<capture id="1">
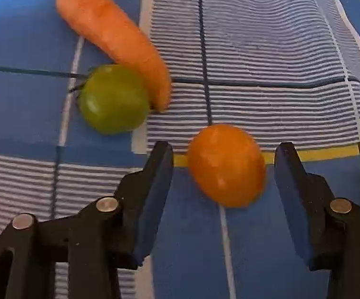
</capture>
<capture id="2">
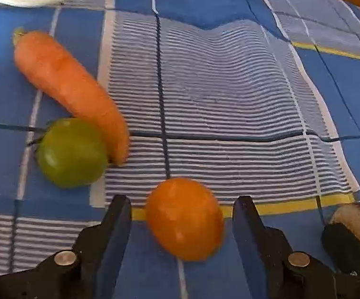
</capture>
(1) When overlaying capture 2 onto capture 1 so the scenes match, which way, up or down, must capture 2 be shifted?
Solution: up
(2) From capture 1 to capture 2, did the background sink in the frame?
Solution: yes
